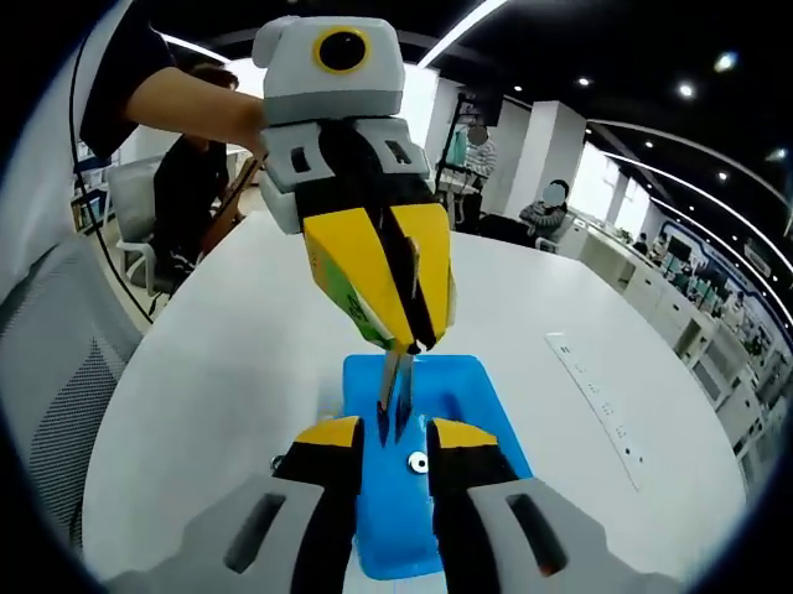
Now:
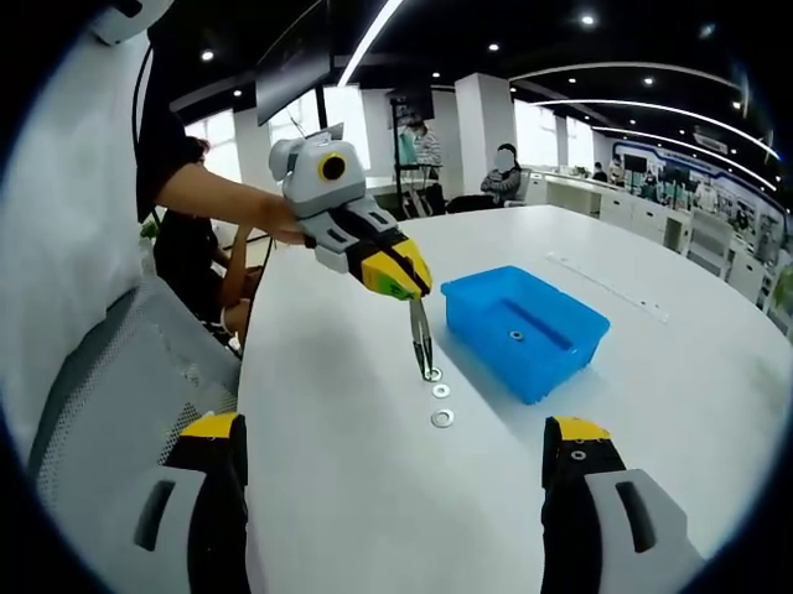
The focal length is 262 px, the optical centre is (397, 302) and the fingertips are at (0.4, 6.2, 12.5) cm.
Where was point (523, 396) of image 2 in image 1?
[365, 565]
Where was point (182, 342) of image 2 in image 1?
[88, 311]
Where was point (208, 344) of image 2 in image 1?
[115, 316]
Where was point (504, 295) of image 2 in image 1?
[451, 389]
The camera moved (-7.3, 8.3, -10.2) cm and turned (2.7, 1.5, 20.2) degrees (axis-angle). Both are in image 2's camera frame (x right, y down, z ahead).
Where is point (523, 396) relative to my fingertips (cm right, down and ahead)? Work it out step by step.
Match in image 1: (365, 565)
Lens distortion: too large to triangulate
Estimated depth ≈ 20.2 cm
Right of the camera ≈ 11.1 cm
Down from the camera ≈ 8.4 cm
From the fingertips = (right, down, depth) − fingertips = (11.1, 8.4, 20.2) − (0.4, 6.2, 12.5) = (10.7, 2.2, 7.7) cm
Would the fingertips close on that exact spot? no
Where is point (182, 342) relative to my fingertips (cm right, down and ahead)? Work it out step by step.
Match in image 1: (88, 311)
Lens distortion: too large to triangulate
Estimated depth ≈ 21.9 cm
Right of the camera ≈ -24.3 cm
Down from the camera ≈ 4.5 cm
From the fingertips = (right, down, depth) − fingertips = (-24.3, 4.5, 21.9) − (0.4, 6.2, 12.5) = (-24.7, -1.7, 9.4) cm
Would the fingertips close on that exact spot? no
